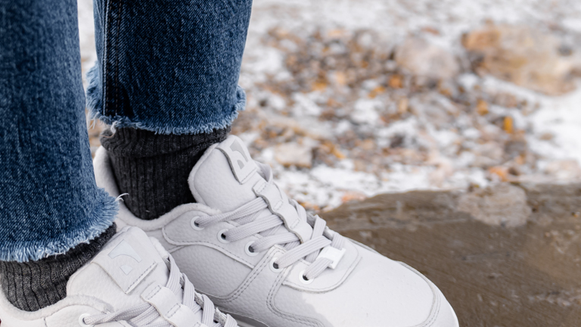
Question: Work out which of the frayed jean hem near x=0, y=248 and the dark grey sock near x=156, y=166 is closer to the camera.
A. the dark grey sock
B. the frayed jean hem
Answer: B.

